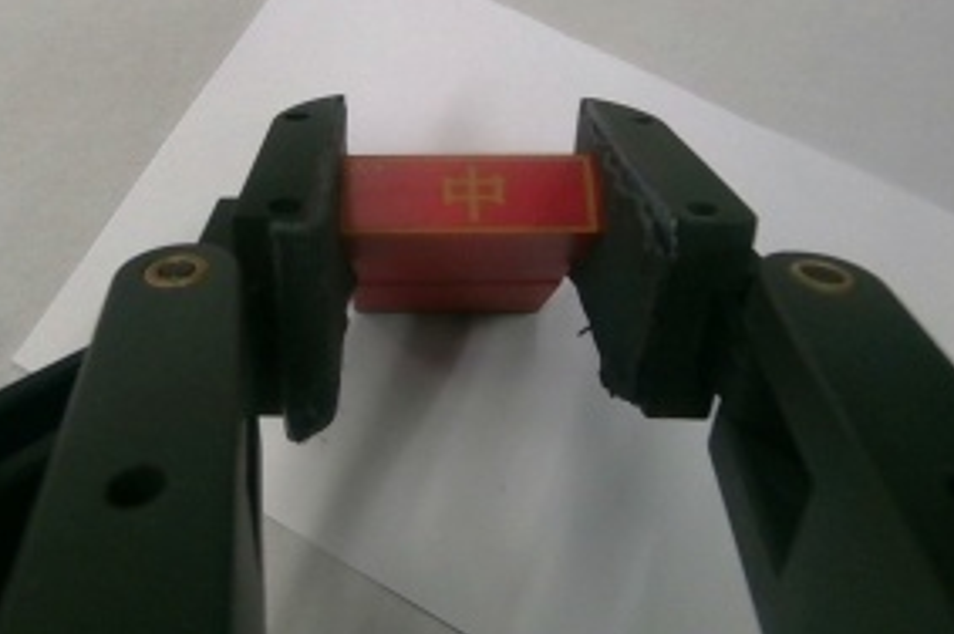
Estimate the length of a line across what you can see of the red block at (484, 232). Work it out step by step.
Real size: about 2.9 cm
Edges: (345, 232), (594, 232)
Size in the image = 594 - 345 = 249 px
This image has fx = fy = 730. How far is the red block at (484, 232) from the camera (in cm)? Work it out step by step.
Depth = focal length * real size / size in the image = 730 * 2.9 / 249 = 8.5 cm
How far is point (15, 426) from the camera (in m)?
0.069
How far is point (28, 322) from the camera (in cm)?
12.7
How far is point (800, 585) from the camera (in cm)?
6.4
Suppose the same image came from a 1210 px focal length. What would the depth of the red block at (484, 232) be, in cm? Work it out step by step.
Depth = focal length * real size / size in the image = 1210 * 2.9 / 249 = 14.1 cm
